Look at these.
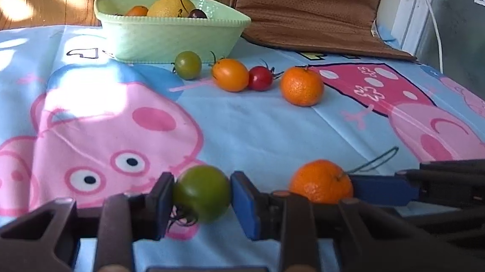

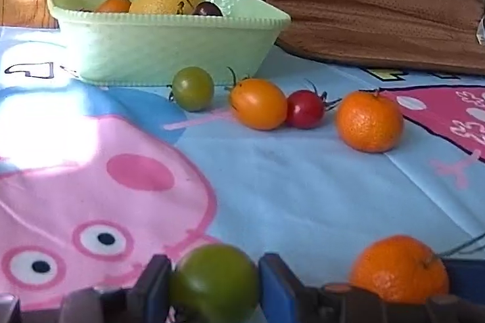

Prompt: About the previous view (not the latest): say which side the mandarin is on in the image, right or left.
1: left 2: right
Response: 2

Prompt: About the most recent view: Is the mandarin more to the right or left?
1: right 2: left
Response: 1

